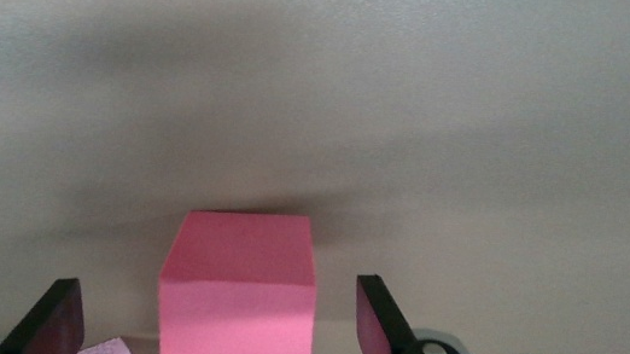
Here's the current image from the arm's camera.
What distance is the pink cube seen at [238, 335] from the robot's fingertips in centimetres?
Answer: Approx. 2.6 cm.
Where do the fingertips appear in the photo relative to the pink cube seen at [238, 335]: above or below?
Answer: Above.
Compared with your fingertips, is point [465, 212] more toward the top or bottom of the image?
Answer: Top.
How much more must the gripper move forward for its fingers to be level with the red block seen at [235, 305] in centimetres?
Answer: Approx. 0.6 cm.
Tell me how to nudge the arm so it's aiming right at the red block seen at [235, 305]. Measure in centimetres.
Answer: Right by 0.5 cm, down by 1.1 cm.
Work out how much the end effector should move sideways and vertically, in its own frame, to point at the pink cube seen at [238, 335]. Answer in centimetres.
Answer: Right by 0.6 cm, down by 2.4 cm.
